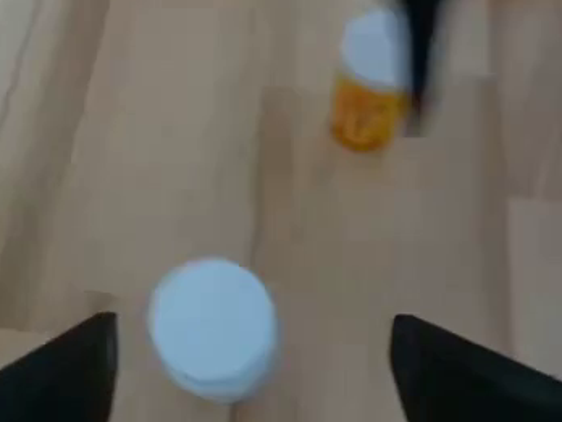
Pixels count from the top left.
Prompt: need width of the white-capped bottle at (212,327)
A. 9 centimetres B. 4 centimetres
Response: B. 4 centimetres

